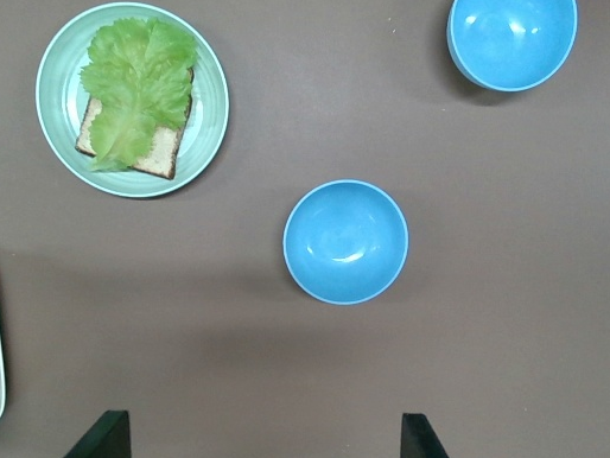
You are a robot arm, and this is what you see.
How far back from the lens is pixel <154, 234>? In meters, please.
0.53 metres
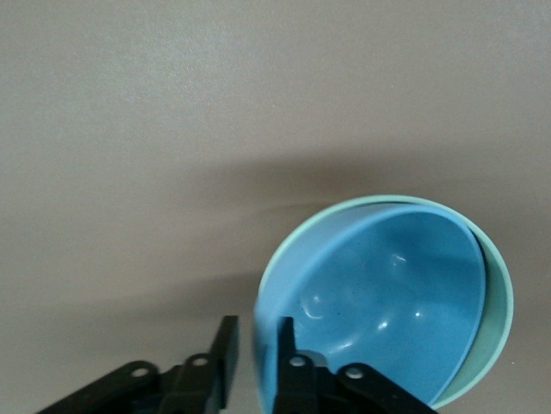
How far back from the lens is pixel <490, 113>? In meters, please.
0.21 metres
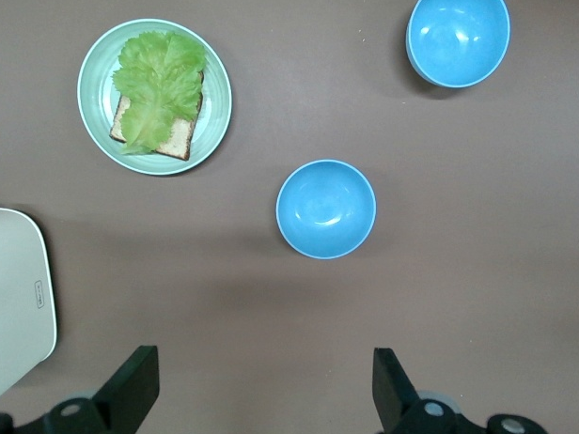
How far back from the lens is pixel <418, 279>? In meters, please.
0.57 metres
